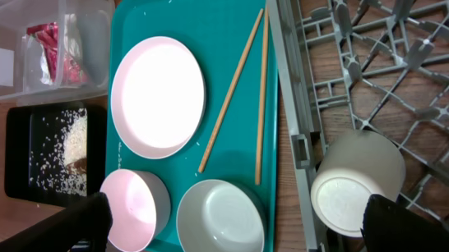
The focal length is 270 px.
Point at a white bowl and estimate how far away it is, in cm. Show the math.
Location: (219, 218)
Edges: (177, 219), (261, 219)
Apparent span = 261 - 177 = 84 px
Physical span ~ 10.9 cm
Depth = focal length * physical span / apparent span = 270 * 10.9 / 84 = 35.0 cm
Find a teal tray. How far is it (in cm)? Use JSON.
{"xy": [201, 10], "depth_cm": 39.7}
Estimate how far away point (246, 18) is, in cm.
36.3
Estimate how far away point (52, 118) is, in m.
0.555
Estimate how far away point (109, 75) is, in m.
0.462
